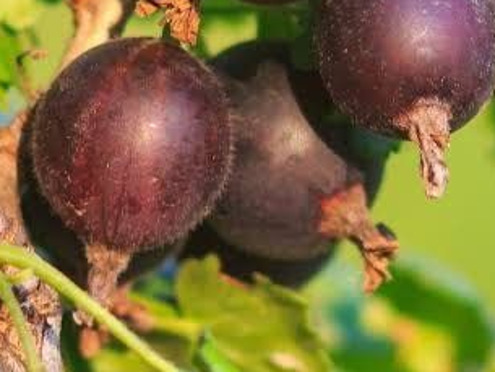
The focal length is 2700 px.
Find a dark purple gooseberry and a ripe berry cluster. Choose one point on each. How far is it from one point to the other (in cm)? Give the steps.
Dark purple gooseberry: at (130, 148), depth ≈ 16.6 cm
Ripe berry cluster: at (275, 114), depth ≈ 18.3 cm
Offset in the image plane ≈ 1.0 cm
Depth offset = 18.3 - 16.6 = 1.7 cm
Distance = √(offset in the image plane² + depth offset²) = √(1.0² + 1.7²) = 2.0 cm
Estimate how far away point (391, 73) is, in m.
0.167
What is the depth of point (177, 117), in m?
0.167
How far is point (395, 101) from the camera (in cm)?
16.8
